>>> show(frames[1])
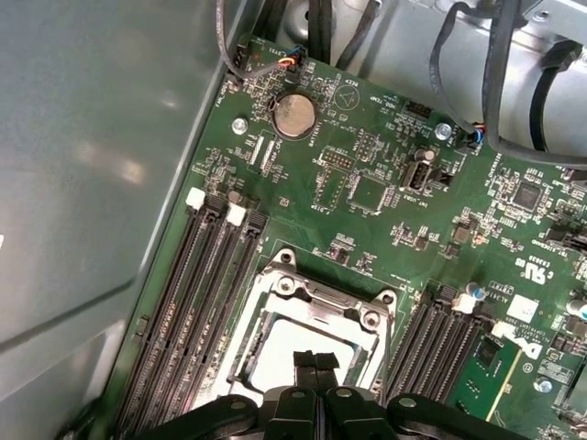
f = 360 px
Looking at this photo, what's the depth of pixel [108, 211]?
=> Approximately 12.8 centimetres.
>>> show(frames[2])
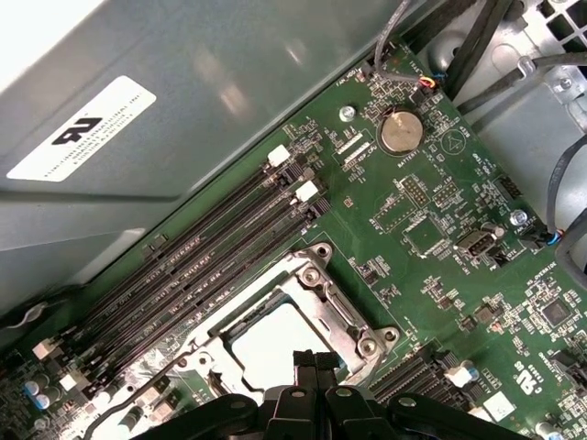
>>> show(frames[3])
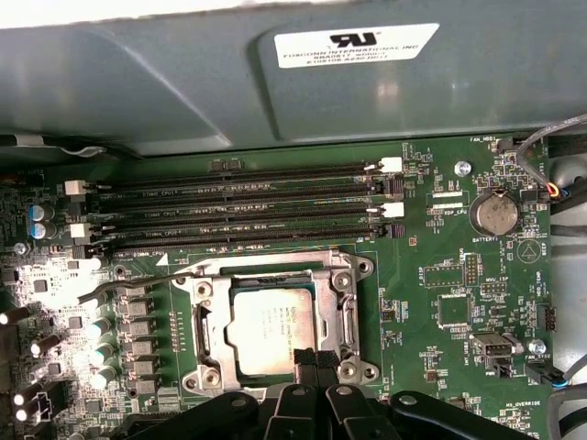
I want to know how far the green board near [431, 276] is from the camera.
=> The depth is 18.5 centimetres.
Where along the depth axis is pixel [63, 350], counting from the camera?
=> 19.1 centimetres from the camera.
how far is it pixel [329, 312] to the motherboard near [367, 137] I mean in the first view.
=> Around 8.8 centimetres.
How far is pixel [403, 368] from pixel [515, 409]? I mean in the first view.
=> Close to 6.5 centimetres.
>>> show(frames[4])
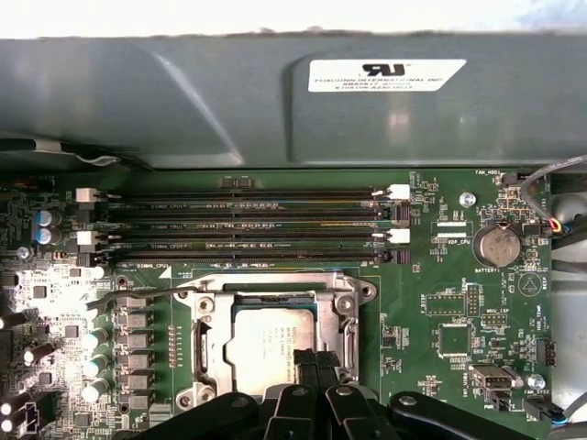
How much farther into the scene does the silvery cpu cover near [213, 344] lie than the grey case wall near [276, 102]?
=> The silvery cpu cover near [213, 344] sits 8.7 centimetres further back.
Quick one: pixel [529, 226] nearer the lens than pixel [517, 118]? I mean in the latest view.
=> no
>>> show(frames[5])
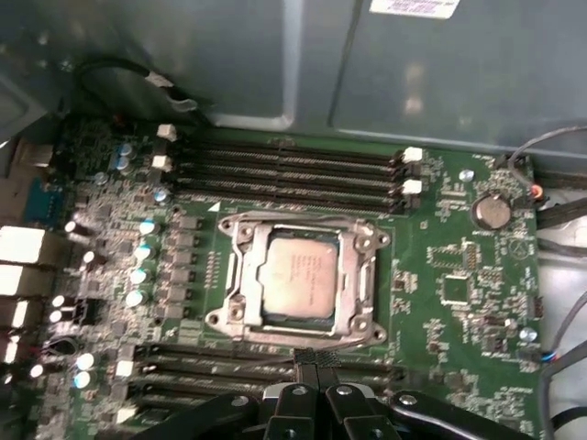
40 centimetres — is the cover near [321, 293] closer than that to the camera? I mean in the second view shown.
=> yes
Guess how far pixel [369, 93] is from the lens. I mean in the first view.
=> The depth is 17.9 centimetres.
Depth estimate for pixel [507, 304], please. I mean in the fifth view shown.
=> Its depth is about 21.3 centimetres.
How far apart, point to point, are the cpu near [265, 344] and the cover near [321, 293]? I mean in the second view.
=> That's roughly 3.7 centimetres.
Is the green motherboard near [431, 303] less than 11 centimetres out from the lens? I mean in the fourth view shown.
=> no
